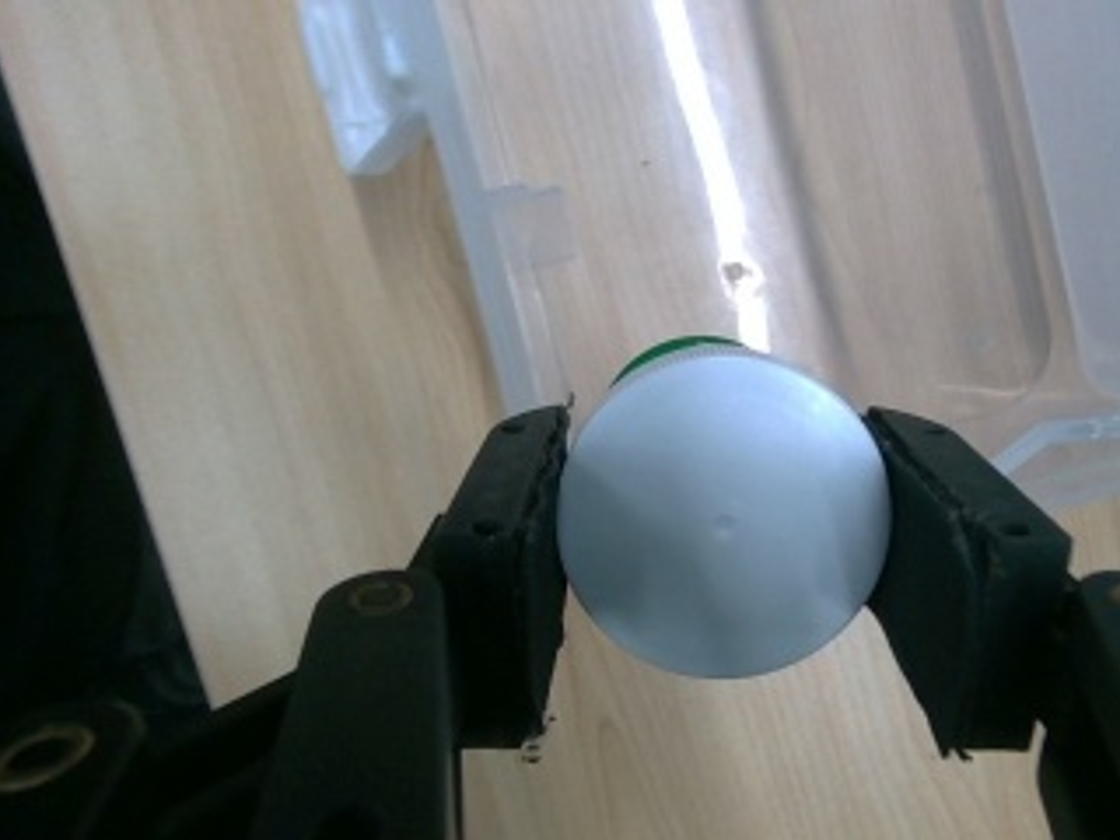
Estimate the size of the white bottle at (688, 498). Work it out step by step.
Actual size ≈ 3.8 cm
Edge pixels: (574, 441), (872, 590)
Size in pixels = √((872 − 574)² + (590 − 441)²) = 333 px
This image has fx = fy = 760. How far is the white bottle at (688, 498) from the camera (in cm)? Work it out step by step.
Distance from the camera = focal length × actual size / size in pixels = 760 × 3.8 / 333 = 8.7 cm
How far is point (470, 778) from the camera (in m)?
0.274
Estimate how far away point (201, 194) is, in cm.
25.8
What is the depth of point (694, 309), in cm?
26.9
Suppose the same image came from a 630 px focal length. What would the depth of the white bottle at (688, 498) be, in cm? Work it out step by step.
Distance from the camera = focal length × actual size / size in pixels = 630 × 3.8 / 333 = 7.2 cm
